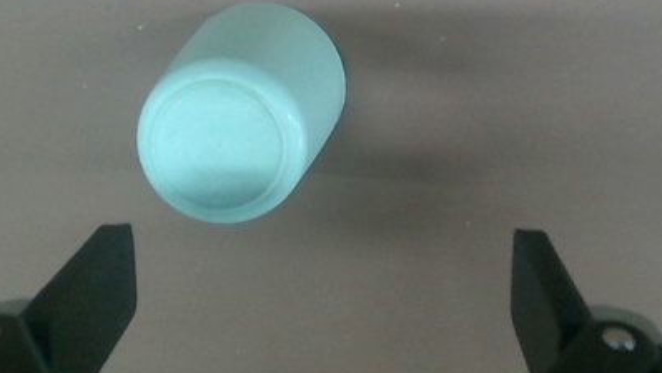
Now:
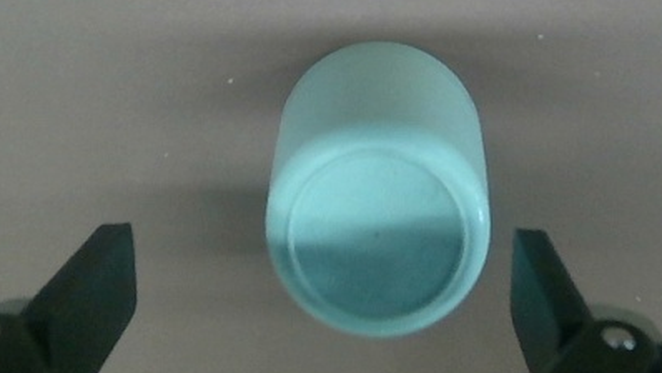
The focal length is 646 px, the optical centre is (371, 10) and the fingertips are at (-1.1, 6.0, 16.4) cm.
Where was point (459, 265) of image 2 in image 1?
[276, 178]
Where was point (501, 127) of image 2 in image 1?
[363, 80]
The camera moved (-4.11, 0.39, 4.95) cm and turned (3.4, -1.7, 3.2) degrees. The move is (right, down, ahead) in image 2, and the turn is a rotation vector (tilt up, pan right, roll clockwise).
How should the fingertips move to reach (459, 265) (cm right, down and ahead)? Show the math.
Match in image 1: (276, 178)
Lens distortion: small
With the camera's turn undone = (276, 178) rotated by (-3.4, 1.7, -3.2) degrees = (305, 224)
Shift in x = 305 - 459 = -154 px
Pixels from centre = 305 - 371 = -66 px
Depth = (focal length * move right - pixels from centre * move ahead) / shift = (646 * (-4.11) - (-66) * 4.95) / (-154) = (-2655.06 - (-326.7)) / (-154) = -2328.36 / (-154) = 15.1 cm
Right of the camera = (x - centre x) * depth / focal length = (459 - 371) * 15.1 / 646 = 2.1 cm
Down from the camera = (y - centre y) * depth / focal length = (265 - 10) * 15.1 / 646 = 6.0 cm
Offset = (right, down, depth) - fingertips = (2.1, 6.0, 15.1) - (-1.1, 6.0, 16.4) = (3.2, 0.0, -1.3) cm
If I closed now, would that point be between the fingertips? maybe
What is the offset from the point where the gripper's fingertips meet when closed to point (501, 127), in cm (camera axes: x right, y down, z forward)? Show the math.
Match in image 1: (363, 80)
Lens distortion: small
With the camera's turn undone = (363, 80) rotated by (-3.4, 1.7, -3.2) degrees = (387, 119)
Shift in x = 387 - 501 = -114 px
Pixels from centre = 387 - 371 = 16 px
Depth = (focal length * move right - pixels from centre * move ahead) / shift = (646 * (-4.11) - 16 * 4.95) / (-114) = (-2655.06 - 79.2) / (-114) = -2734.26 / (-114) = 24.0 cm
Right of the camera = (x - centre x) * depth / focal length = (501 - 371) * 24.0 / 646 = 4.8 cm
Down from the camera = (y - centre y) * depth / focal length = (127 - 10) * 24.0 / 646 = 4.3 cm
Offset = (right, down, depth) - fingertips = (4.8, 4.3, 24.0) - (-1.1, 6.0, 16.4) = (5.9, -1.7, 7.6) cm
If I closed now, would that point be between the fingertips? no
